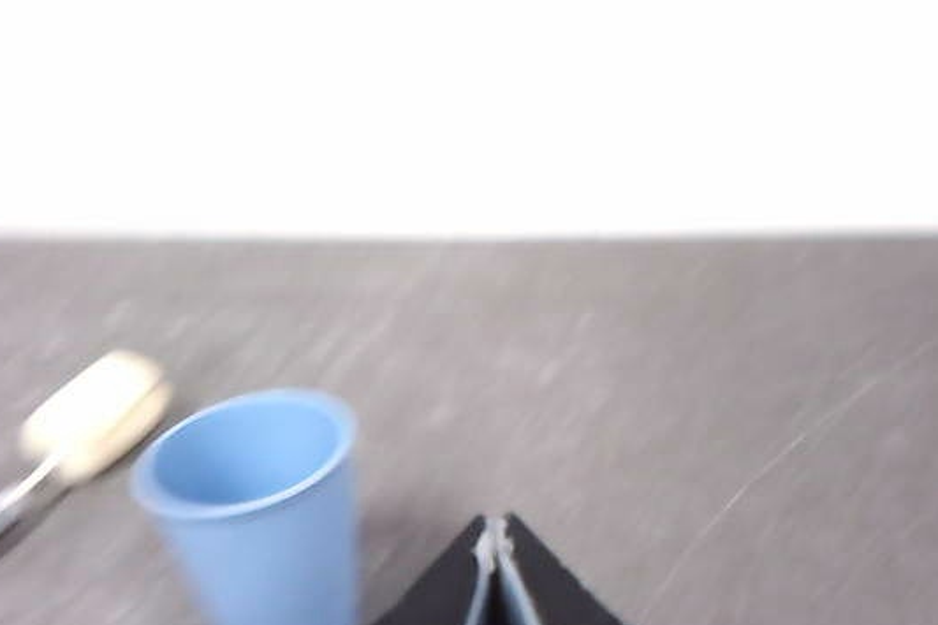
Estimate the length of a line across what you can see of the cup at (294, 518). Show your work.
Actual size ~ 7.7 cm
Edge pixels: (187, 581), (355, 484)
Size in the image = sqrt((355 - 187)**2 + (581 - 484)**2) = 194 px
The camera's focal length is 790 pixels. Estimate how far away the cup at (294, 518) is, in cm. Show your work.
Depth = focal length * actual size / size in the image = 790 * 7.7 / 194 = 31.4 cm
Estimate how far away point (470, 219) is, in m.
0.800
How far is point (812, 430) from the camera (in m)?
0.475
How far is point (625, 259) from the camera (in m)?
0.721
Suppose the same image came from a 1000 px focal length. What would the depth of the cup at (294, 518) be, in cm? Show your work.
Depth = focal length * actual size / size in the image = 1000 * 7.7 / 194 = 39.7 cm
